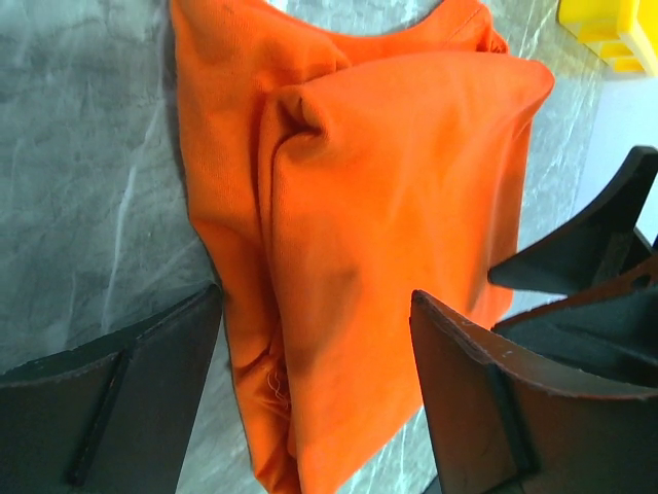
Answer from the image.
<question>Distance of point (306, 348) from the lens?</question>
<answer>From the lens, point (306, 348) is about 15 centimetres away.</answer>
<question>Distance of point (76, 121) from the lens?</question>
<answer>From the lens, point (76, 121) is about 11 centimetres away.</answer>
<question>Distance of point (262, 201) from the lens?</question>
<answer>From the lens, point (262, 201) is about 13 centimetres away.</answer>
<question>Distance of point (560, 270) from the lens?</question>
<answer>From the lens, point (560, 270) is about 27 centimetres away.</answer>
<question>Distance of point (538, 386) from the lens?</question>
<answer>From the lens, point (538, 386) is about 6 centimetres away.</answer>
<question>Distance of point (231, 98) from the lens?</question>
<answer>From the lens, point (231, 98) is about 12 centimetres away.</answer>
